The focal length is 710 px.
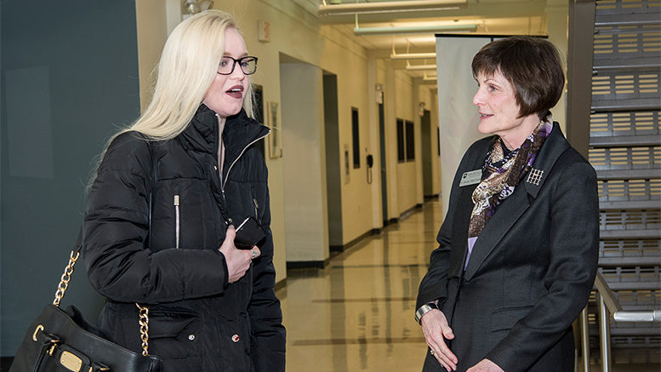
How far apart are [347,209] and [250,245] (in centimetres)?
1003

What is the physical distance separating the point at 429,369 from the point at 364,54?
11.9 meters

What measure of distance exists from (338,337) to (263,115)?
9.06 ft

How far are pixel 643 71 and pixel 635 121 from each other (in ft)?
0.98

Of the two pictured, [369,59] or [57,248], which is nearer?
[57,248]

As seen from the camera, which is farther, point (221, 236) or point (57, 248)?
point (57, 248)

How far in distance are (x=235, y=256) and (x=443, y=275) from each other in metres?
0.69

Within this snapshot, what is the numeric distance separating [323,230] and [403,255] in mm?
1371

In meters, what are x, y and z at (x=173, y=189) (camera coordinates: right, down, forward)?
(-0.38, 0.01, 1.69)

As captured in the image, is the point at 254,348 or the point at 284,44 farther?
the point at 284,44

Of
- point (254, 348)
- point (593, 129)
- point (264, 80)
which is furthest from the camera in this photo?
point (264, 80)

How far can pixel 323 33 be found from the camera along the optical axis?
10.4 metres

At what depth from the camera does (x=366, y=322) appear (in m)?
6.49

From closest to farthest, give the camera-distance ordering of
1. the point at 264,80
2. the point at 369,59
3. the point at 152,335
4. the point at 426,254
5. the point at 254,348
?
the point at 152,335 → the point at 254,348 → the point at 264,80 → the point at 426,254 → the point at 369,59

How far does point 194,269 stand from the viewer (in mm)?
1625

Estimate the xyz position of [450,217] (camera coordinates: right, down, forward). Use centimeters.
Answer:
(36, 9, 212)

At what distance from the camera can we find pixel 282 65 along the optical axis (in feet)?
32.6

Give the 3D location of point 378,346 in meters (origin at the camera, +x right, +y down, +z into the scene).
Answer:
(0.38, 1.28, 5.60)

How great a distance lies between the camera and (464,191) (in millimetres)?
2057

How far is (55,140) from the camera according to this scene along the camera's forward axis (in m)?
4.71

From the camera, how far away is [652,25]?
4.07m

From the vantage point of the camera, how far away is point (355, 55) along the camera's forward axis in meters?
12.7

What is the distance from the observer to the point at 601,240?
4.17m
